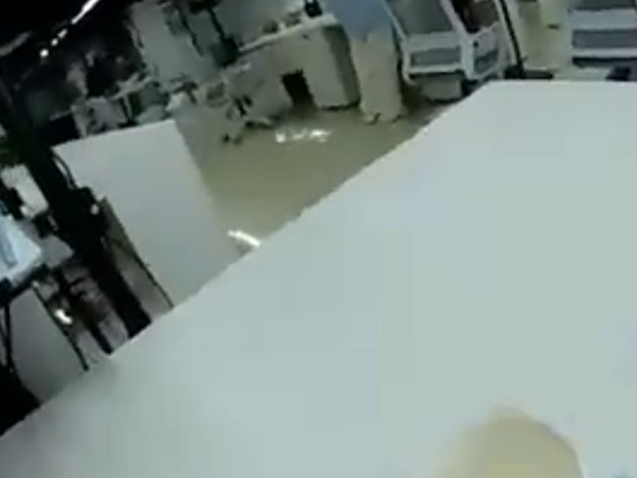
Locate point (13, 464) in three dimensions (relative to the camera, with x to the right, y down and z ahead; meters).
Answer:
(-0.278, 0.211, 0.375)

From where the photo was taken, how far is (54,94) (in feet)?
14.83

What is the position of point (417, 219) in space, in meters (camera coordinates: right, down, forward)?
(0.108, -0.022, 0.545)

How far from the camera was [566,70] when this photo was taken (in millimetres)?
3271

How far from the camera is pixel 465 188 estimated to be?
0.57 m

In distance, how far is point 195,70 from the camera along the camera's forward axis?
5.08 metres

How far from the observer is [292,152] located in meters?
3.60

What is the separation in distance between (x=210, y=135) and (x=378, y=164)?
13.922 ft

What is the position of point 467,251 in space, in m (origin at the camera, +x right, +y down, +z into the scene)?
(0.140, 0.009, 0.460)

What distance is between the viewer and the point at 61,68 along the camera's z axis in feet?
14.75

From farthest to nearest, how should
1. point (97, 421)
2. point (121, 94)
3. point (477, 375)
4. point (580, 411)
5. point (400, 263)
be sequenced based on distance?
point (121, 94), point (400, 263), point (97, 421), point (477, 375), point (580, 411)

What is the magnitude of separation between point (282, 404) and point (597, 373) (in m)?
0.23

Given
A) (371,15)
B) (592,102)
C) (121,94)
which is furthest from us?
(121,94)

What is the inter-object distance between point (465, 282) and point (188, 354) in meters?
0.26

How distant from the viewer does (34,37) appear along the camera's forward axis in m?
4.29

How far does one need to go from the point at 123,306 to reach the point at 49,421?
8.49 inches

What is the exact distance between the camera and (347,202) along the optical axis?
64.1cm

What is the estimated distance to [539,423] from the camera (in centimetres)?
18.4

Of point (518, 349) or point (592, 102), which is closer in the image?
point (518, 349)

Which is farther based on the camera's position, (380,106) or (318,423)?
(380,106)

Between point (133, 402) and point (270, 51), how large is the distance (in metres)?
4.72

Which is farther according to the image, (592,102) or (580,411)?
(592,102)

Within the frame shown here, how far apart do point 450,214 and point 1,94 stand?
20.24 inches
